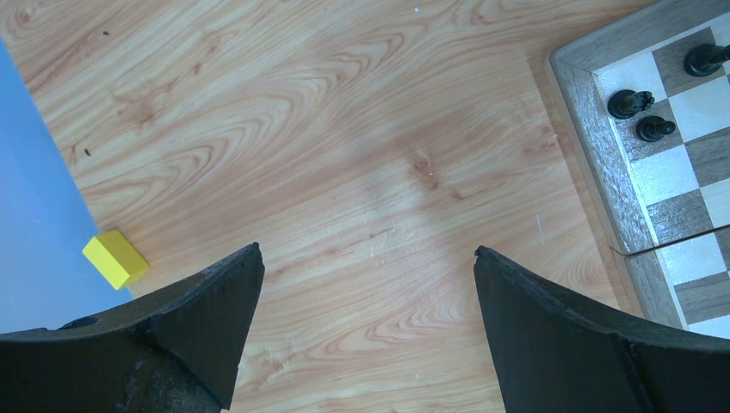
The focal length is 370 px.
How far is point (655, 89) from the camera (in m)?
0.224
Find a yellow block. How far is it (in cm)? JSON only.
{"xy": [110, 251], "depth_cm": 34.1}
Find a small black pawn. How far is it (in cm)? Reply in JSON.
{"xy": [655, 128], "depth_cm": 22.1}
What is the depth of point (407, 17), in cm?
26.9
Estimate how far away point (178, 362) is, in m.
0.084
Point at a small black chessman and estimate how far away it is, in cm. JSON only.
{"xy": [706, 58], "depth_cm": 20.9}
